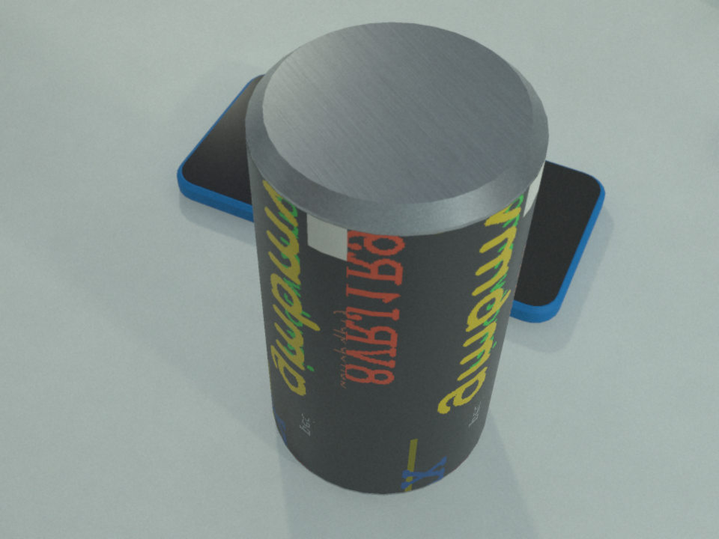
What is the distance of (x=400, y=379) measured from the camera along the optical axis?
23.4 cm

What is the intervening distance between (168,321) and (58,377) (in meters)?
0.039

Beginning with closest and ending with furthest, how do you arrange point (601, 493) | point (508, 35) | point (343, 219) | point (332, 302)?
point (343, 219)
point (332, 302)
point (601, 493)
point (508, 35)

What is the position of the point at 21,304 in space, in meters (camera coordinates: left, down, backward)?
(0.113, 0.012, -0.327)

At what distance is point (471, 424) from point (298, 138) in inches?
4.22

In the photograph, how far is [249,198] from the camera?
1.143 ft

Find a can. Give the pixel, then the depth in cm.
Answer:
[389,245], 19.6 cm

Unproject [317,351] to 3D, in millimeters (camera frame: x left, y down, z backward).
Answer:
(10, 20, -233)

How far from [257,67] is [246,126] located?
20.3 centimetres

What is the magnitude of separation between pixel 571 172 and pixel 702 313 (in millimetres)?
69

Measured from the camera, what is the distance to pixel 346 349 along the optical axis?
227 millimetres

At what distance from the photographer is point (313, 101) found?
0.692 ft

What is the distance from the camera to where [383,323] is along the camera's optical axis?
0.216 meters

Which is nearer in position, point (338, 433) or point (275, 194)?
point (275, 194)

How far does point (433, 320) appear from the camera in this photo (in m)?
0.217

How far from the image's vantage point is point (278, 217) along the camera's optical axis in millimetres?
207

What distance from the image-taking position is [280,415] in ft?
0.921

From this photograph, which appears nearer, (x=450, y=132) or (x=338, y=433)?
(x=450, y=132)
